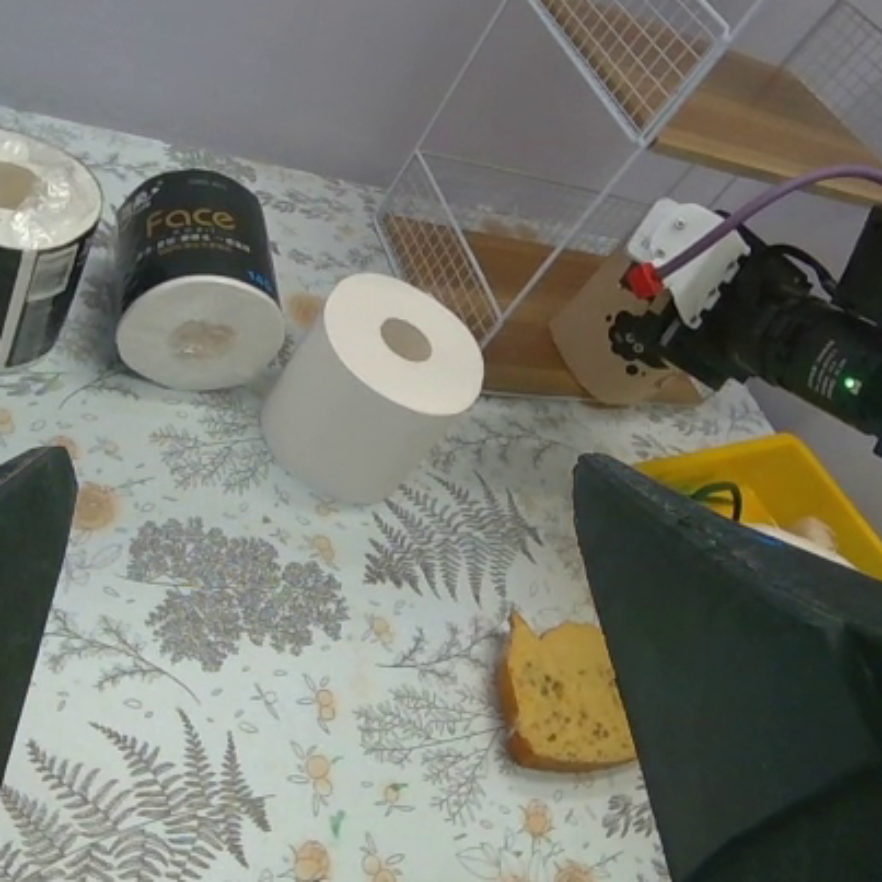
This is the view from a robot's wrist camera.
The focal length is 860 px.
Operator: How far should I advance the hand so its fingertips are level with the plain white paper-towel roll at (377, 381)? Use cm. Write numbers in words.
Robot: twenty-two centimetres
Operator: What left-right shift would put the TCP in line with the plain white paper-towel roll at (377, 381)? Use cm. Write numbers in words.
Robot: three centimetres right
